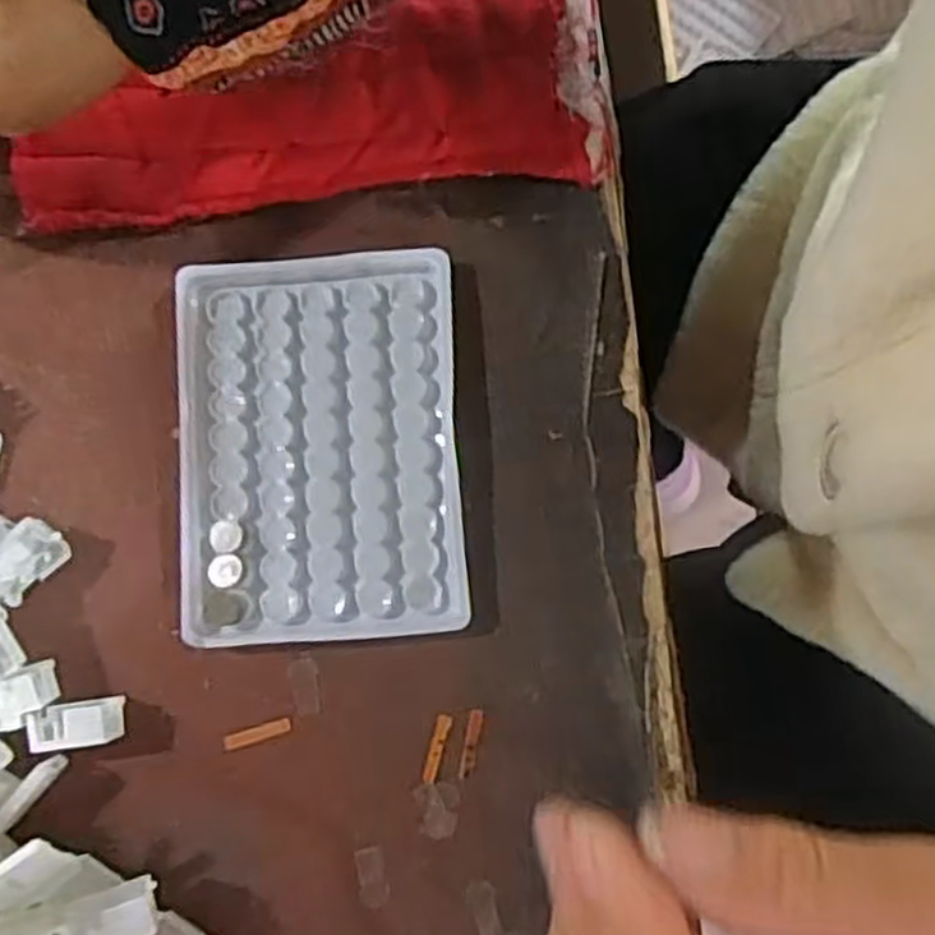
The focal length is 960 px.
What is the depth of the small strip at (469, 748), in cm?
31.0
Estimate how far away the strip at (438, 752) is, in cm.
31.0
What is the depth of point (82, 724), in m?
0.301
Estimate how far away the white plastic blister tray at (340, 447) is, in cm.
32.2
